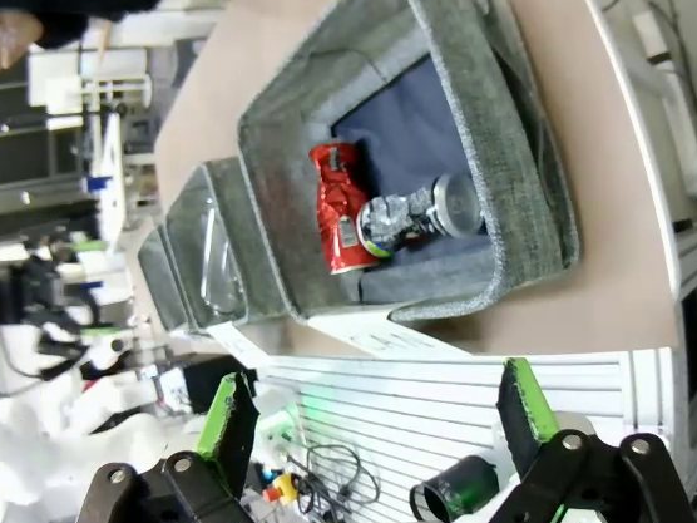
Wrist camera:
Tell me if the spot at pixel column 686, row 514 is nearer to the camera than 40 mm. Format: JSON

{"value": false}

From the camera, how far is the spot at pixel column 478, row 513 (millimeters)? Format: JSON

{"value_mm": 528}

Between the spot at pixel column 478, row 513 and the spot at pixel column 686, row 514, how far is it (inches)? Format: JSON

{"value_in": 21.6}

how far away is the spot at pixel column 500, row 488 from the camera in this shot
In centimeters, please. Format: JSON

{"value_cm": 55.2}

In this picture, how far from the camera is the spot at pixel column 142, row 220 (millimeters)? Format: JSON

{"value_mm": 2228}

